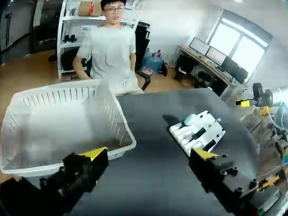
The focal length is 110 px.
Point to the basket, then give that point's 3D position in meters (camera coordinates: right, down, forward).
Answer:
(122, 124), at (-0.049, 0.037, 0.254)

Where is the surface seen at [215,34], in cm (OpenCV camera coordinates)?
(196.6, -206.9, 220.3)

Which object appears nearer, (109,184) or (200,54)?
(109,184)

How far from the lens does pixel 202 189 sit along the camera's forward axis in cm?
23.3

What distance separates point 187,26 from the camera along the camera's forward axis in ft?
7.110

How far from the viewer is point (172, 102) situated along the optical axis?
496 mm

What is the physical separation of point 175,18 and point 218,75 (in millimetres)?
1575

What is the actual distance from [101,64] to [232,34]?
321.7 cm

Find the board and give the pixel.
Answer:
(208, 129)

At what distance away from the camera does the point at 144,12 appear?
161.1 centimetres

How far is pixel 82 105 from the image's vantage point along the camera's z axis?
33.7 centimetres

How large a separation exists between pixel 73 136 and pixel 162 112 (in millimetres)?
316

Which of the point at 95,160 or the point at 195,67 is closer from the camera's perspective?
the point at 95,160

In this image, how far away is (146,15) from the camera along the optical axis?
167.1 centimetres

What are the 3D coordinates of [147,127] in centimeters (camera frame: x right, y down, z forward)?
(1.2, 6.2, 35.4)

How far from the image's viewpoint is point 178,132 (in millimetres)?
364

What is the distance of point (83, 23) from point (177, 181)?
2.136m

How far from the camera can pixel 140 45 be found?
6.280 feet
